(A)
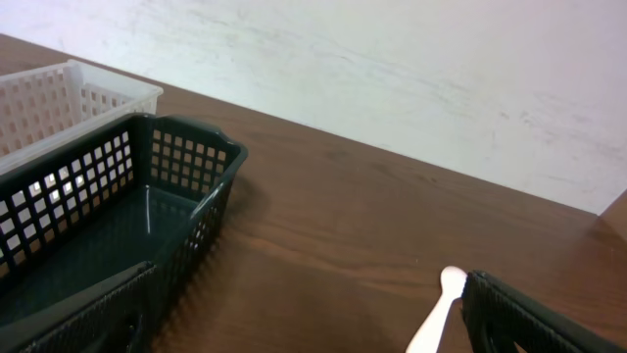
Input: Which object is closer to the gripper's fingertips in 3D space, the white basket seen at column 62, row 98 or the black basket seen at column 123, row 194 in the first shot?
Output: The black basket
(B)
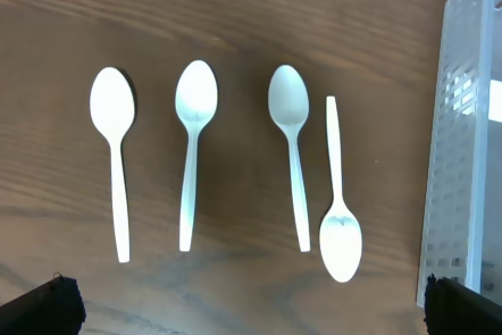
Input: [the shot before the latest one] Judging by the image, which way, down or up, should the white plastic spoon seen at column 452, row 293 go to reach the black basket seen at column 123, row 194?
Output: Up
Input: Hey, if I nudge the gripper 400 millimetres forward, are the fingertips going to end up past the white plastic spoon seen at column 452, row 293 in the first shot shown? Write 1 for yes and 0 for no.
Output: 1
